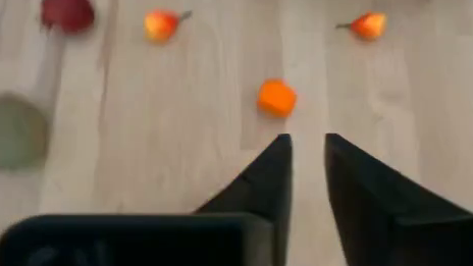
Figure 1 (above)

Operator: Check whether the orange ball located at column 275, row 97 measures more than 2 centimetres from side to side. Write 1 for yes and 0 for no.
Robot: 1
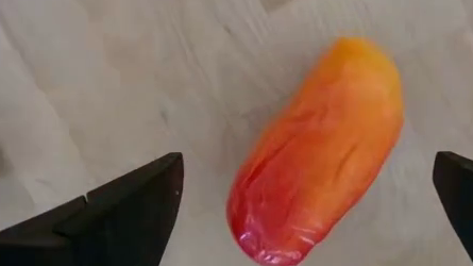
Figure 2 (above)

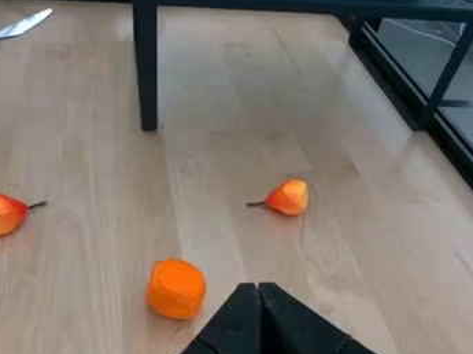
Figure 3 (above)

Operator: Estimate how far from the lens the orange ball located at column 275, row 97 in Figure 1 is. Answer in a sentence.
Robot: The distance from the camera to the orange ball located at column 275, row 97 in Figure 1 is 32.1 centimetres.
